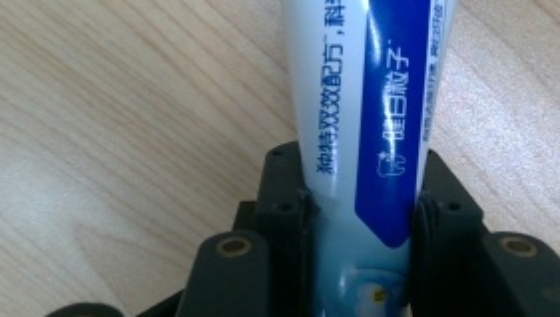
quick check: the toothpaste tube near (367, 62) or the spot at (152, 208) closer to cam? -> From the camera's viewpoint, the closer of the toothpaste tube near (367, 62) and the spot at (152, 208) is the toothpaste tube near (367, 62).
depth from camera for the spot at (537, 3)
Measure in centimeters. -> Seen from the camera, the spot at (537, 3) lies at a depth of 11.4 cm.
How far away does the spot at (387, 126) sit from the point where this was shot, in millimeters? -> From where the picture was taken, the spot at (387, 126) is about 72 mm away.
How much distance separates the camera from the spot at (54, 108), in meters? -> Relative to the camera, the spot at (54, 108) sits at a depth of 0.133 m.
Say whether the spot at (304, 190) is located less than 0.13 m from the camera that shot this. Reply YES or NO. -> YES
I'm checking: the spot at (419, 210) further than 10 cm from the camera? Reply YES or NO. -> NO
